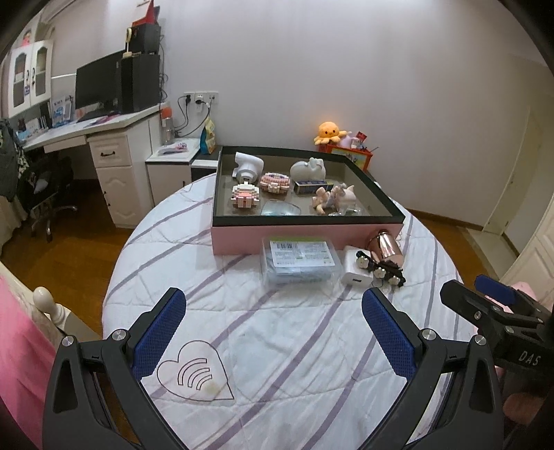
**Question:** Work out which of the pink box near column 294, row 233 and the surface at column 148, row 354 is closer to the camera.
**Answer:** The surface at column 148, row 354, I think.

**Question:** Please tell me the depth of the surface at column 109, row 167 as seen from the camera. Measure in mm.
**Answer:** I'd estimate 917 mm.

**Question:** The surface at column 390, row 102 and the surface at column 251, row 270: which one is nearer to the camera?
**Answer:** It's the surface at column 251, row 270.

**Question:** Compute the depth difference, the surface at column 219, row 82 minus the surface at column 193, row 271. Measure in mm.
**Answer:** Roughly 897 mm farther from the camera.

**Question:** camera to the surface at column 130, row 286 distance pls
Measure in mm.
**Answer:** 200 mm from the camera.

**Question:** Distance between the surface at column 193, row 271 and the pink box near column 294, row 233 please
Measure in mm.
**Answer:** Close to 129 mm.

